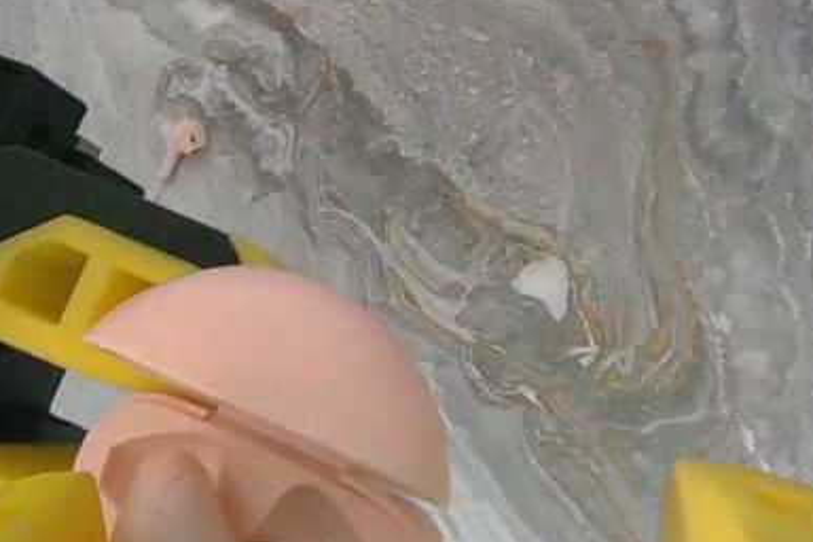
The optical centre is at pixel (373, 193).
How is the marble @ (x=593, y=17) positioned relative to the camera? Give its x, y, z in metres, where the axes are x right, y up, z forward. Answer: (0.081, 0.065, 0.305)
